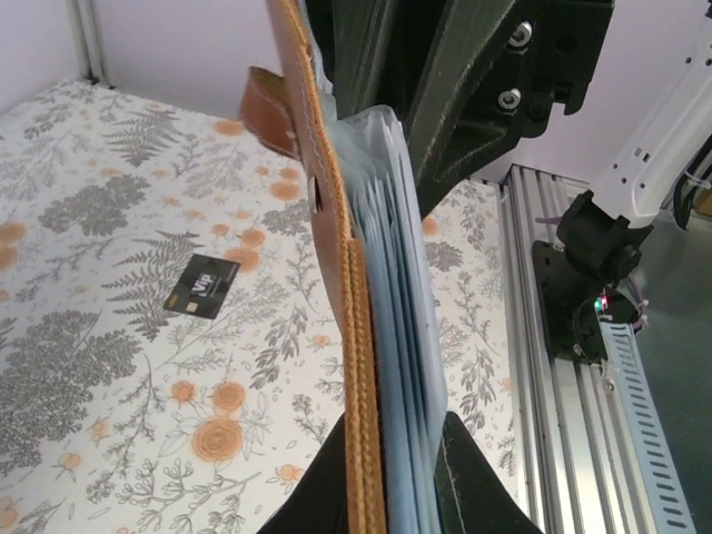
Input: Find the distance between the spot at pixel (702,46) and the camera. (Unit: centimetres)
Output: Its depth is about 38.6 cm.
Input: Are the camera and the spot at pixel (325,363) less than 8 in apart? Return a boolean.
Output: False
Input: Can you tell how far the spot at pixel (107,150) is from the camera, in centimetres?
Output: About 66.3 cm from the camera.
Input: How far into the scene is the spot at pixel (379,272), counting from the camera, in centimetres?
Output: It's 6.5 cm away.
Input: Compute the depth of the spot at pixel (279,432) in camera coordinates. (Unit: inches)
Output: 16.6 in or so.
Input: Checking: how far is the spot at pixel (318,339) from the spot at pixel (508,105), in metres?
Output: I get 0.382 m.
